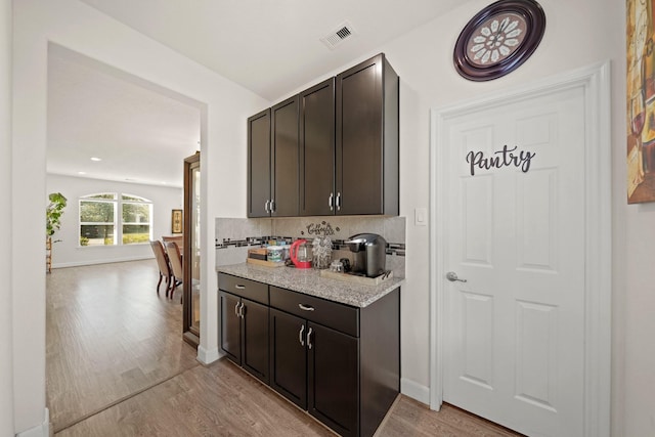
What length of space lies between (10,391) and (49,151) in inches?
227

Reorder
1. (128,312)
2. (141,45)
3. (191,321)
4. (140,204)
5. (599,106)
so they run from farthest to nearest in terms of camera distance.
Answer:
(140,204)
(128,312)
(191,321)
(141,45)
(599,106)

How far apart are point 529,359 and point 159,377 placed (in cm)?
275

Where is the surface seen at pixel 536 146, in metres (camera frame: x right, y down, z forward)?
(1.23, -0.42, 1.40)

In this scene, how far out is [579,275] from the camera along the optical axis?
129 centimetres

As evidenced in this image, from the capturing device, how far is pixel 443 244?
1.70 meters

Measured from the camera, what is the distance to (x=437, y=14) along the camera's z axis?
1.69 m

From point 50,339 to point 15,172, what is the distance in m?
2.46

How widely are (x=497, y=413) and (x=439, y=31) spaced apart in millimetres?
2612

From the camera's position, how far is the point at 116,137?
3977 millimetres

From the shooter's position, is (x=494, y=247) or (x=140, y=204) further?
(x=140, y=204)

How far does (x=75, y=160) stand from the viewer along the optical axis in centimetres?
529

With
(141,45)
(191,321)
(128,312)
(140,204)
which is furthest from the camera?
(140,204)

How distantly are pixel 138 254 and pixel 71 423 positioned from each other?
8369mm

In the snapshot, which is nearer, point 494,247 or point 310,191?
point 494,247

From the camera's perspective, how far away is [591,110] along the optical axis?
1.25 meters

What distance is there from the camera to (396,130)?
184cm

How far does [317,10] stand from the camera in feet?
5.35

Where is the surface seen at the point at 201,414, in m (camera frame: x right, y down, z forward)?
(-0.86, 1.33, 1.62)

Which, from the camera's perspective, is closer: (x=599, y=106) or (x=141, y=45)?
(x=599, y=106)

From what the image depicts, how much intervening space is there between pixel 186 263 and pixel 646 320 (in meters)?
3.48

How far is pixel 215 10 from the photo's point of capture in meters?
1.63

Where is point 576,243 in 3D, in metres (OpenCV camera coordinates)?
(1.36, 0.13, 1.30)
